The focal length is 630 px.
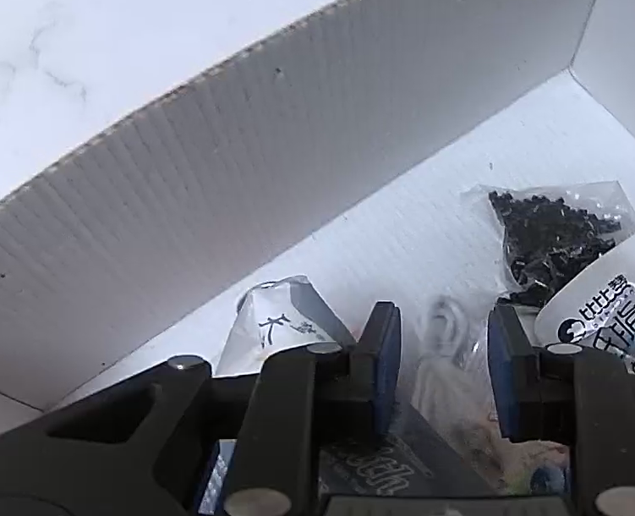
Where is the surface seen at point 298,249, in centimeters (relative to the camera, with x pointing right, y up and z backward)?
(-0.7, 0.3, -24.9)

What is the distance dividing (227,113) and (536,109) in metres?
0.159

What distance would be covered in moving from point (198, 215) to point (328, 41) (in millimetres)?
67

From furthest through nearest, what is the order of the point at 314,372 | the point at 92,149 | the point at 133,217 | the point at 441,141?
the point at 441,141
the point at 133,217
the point at 92,149
the point at 314,372

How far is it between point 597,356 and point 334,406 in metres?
0.044

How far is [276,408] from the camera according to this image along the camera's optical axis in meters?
0.088

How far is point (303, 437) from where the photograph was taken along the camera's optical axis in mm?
80

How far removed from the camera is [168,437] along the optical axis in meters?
0.080

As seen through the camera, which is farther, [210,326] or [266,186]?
[210,326]

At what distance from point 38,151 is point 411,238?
179mm

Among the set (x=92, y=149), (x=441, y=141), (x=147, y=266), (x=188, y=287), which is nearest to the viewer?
(x=92, y=149)

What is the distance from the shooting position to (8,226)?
0.483 ft

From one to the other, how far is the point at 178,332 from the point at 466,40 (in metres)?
0.151

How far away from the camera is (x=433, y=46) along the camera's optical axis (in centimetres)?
19.5

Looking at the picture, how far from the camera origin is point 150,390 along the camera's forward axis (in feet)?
0.315

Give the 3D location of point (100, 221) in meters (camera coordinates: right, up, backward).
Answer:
(-0.060, 0.008, -0.168)

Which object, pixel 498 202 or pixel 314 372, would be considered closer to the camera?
pixel 314 372

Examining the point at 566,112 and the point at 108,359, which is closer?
the point at 108,359

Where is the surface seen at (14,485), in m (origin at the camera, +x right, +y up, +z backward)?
(-0.037, -0.028, -0.066)

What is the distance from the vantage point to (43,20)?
12.35 inches

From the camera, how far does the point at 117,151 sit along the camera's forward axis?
0.153 m

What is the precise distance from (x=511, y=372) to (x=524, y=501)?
45mm

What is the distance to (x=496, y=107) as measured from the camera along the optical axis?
0.260 meters
